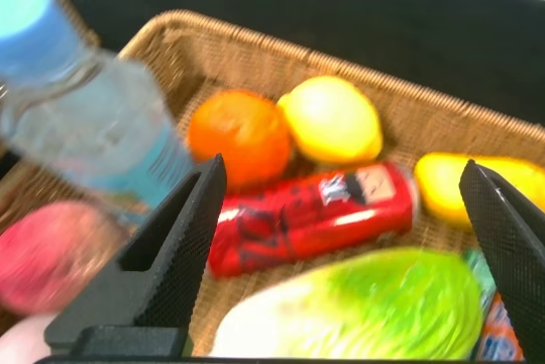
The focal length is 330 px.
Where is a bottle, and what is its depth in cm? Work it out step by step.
Pixel: (86, 120)
Edge pixels: (38, 162), (115, 57)
Span in the image = sqrt((115 - 38)^2 + (162 - 57)^2) = 130 px
True span ≈ 5.7 cm
Distance = focal length * true span / span in the image = 330 * 5.7 / 130 = 14.5 cm
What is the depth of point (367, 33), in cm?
38.6
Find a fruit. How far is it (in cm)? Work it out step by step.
Pixel: (331, 112)
Edge pixels: (313, 78), (353, 162)
Span in the image = sqrt((353 - 313)^2 + (162 - 78)^2) = 93 px
True span ≈ 7.2 cm
Distance = focal length * true span / span in the image = 330 * 7.2 / 93 = 25.5 cm
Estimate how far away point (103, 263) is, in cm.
19.5
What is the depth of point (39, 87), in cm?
12.1
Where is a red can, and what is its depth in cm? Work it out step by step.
Pixel: (315, 215)
Edge pixels: (301, 179), (319, 254)
Span in the image = sqrt((319 - 301)^2 + (254 - 179)^2) = 77 px
True span ≈ 5.4 cm
Distance = focal length * true span / span in the image = 330 * 5.4 / 77 = 23.1 cm
